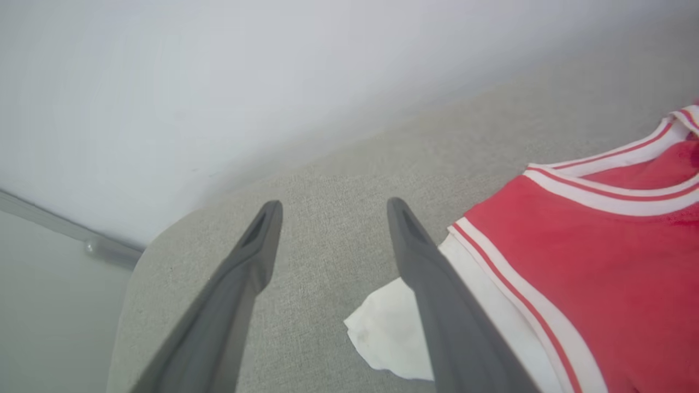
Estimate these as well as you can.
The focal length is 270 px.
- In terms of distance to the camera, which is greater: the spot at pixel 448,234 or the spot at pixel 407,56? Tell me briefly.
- I think the spot at pixel 407,56.
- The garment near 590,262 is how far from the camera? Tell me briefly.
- Maybe 187 mm.
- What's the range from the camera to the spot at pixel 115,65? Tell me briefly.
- Around 356 mm.
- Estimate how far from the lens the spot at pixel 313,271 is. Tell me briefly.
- The spot at pixel 313,271 sits about 243 mm away.
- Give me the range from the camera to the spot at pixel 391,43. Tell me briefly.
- It's 393 mm away.
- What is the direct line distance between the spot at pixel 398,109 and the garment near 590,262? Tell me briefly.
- About 368 mm.
